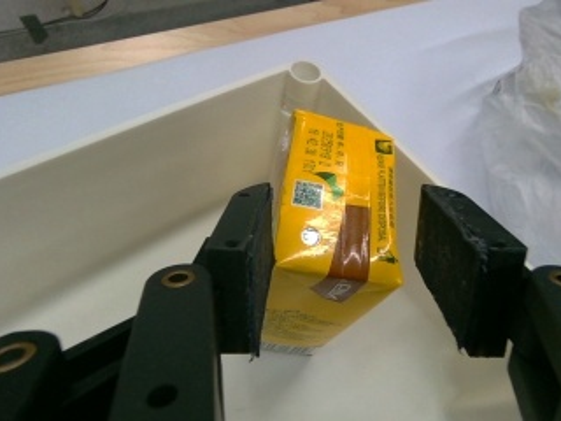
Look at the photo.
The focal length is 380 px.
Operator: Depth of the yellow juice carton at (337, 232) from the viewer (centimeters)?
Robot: 12.0 cm
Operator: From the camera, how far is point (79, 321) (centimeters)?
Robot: 19.8 cm
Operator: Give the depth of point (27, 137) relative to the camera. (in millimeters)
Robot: 250 mm
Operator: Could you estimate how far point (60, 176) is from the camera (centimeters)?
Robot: 15.6 cm
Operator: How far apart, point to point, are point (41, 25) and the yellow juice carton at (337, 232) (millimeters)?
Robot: 1523 mm
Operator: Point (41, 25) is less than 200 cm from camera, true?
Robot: yes
